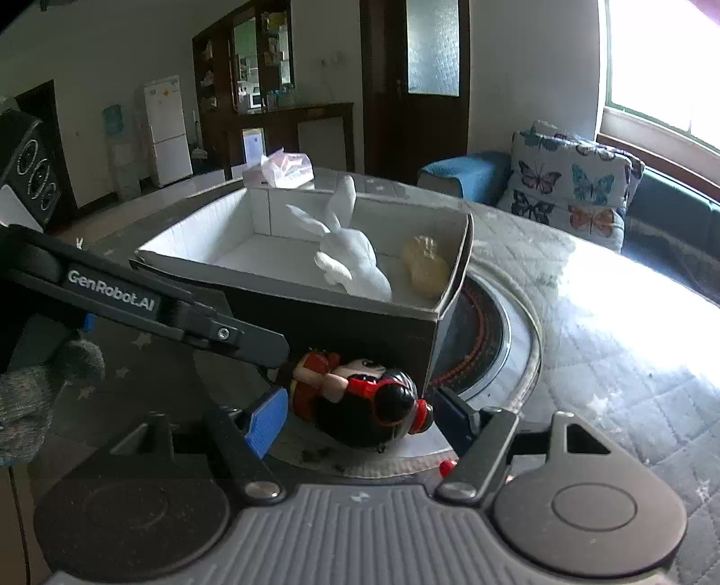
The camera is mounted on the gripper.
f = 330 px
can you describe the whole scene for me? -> a gripper is reaching over a table in a home, with a small black and red figure between its jaws. just behind it is an open box, dark outside and white inside, holding a couple of pale objects. further back there's a blue sofa with a butterfly-print cushion by a bright window, plus a fridge and a water dispenser on the left.
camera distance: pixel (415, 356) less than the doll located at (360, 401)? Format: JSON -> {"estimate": false}
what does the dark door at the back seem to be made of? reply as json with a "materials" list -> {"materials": ["wood", "glass"]}
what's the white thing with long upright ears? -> a rabbit figure
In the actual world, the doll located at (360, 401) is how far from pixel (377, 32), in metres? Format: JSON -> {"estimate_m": 2.648}
